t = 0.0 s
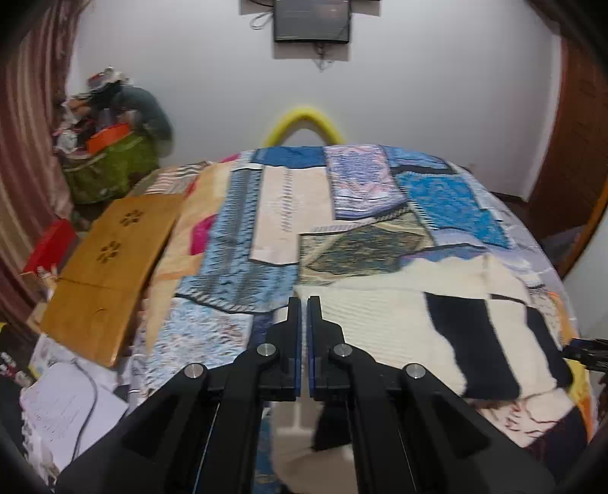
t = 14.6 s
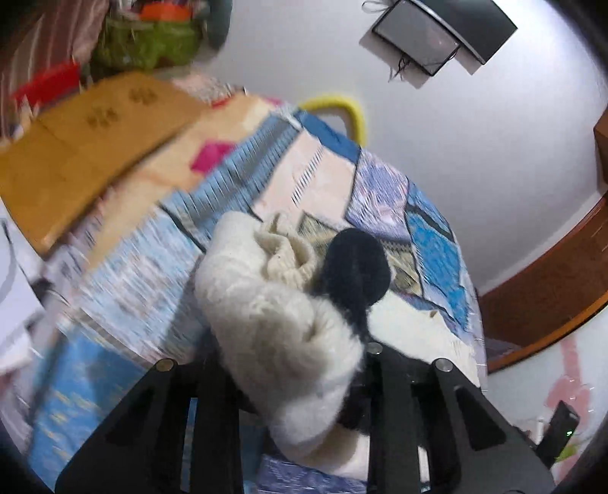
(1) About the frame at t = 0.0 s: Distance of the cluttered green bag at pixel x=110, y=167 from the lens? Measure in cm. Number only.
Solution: 88.5
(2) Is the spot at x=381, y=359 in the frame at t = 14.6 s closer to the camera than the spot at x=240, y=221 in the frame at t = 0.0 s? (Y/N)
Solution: Y.
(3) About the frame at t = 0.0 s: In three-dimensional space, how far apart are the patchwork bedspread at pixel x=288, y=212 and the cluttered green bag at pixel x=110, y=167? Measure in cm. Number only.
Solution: 113.4
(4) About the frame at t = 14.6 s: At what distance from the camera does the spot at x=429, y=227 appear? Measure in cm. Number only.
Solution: 59.0
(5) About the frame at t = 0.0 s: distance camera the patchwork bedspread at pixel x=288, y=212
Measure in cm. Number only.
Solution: 51.1
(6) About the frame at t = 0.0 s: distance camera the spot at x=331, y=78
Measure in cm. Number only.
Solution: 106.7
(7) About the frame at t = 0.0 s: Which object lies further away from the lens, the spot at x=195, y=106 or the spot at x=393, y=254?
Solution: spot at x=195, y=106
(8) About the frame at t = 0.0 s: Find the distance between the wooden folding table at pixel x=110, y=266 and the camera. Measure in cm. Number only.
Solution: 40.5
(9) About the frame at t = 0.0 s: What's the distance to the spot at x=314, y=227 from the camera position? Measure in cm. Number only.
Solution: 48.7
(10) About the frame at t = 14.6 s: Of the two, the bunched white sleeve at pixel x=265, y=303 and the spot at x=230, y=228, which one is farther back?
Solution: spot at x=230, y=228
